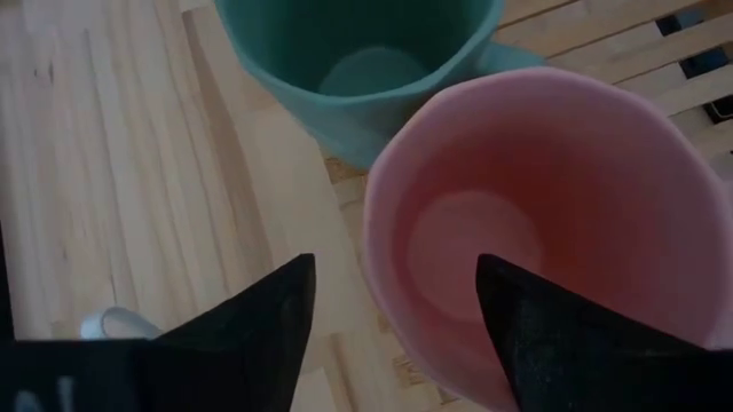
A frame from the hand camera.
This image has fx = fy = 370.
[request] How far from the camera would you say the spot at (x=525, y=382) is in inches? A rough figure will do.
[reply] 3 inches
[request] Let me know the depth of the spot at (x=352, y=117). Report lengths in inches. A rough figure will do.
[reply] 5 inches
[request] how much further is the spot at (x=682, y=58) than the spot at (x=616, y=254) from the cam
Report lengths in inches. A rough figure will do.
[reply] 3 inches
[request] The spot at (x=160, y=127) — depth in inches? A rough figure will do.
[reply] 16 inches
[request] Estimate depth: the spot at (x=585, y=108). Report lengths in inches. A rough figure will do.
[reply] 4 inches
